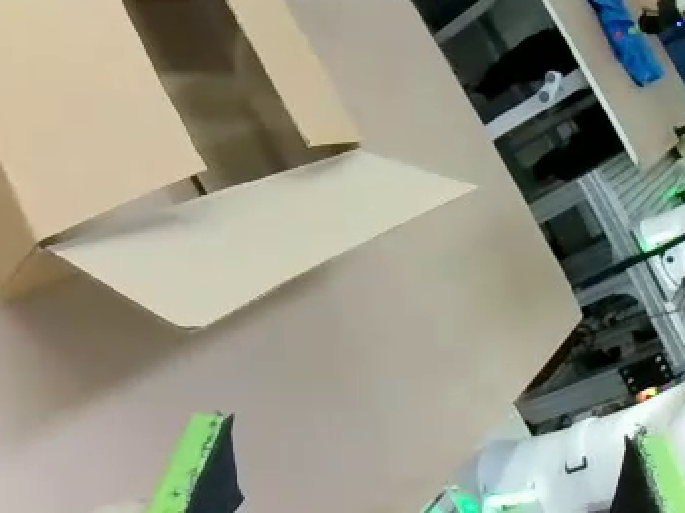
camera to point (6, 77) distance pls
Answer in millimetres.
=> about 429 millimetres
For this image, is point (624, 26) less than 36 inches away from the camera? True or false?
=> false
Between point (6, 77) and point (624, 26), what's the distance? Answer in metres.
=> about 1.979 metres
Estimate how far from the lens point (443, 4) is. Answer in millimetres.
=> about 3025 millimetres
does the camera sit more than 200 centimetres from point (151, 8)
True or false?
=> false
